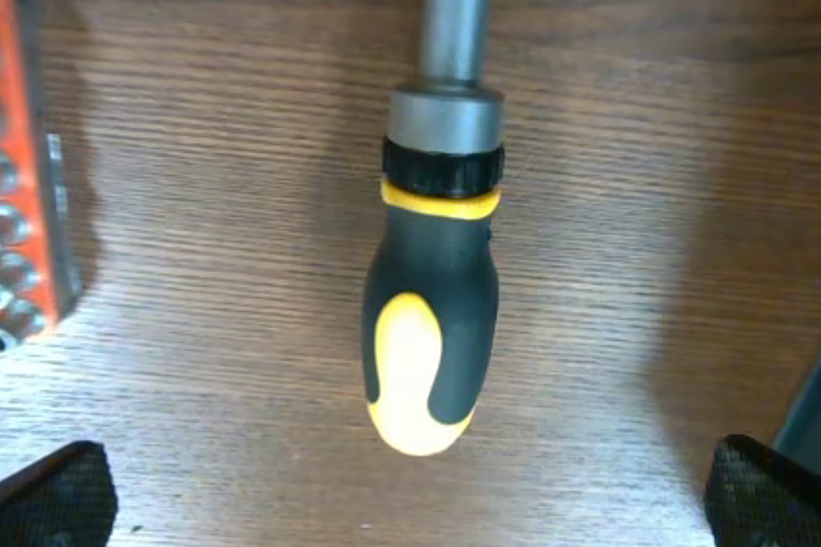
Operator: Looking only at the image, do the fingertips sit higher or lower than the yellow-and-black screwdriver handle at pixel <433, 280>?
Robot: lower
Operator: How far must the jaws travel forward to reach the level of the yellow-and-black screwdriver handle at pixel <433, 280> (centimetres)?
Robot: 3.9cm
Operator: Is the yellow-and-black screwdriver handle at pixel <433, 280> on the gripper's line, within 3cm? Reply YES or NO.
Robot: YES
